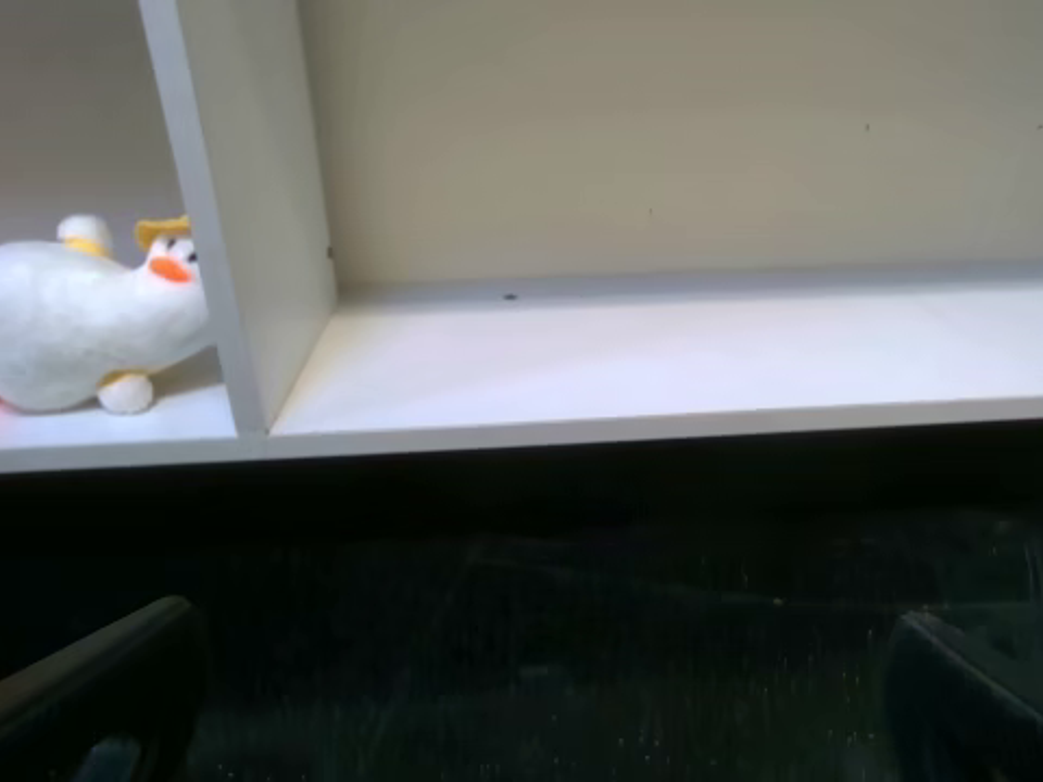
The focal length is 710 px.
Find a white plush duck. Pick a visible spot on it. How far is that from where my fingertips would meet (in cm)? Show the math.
Where the fingertips would meet: at (546, 616), depth: about 9.9 cm
White plush duck: at (72, 322), depth: about 30.1 cm
Forward = object depth - fingertip depth = 30.1 - 9.9 = 20.2 cm
Right of the fingertips: about -20.1 cm
Down from the fingertips: about -6.3 cm
Straight-line distance = sqrt(forward^2 + right^2 + down^2) = sqrt(20.2^2 + (-20.1)^2 + (-6.3)^2) = 29.2 cm
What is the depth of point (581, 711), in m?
0.285
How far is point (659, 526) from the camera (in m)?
0.390
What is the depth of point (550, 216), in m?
0.466
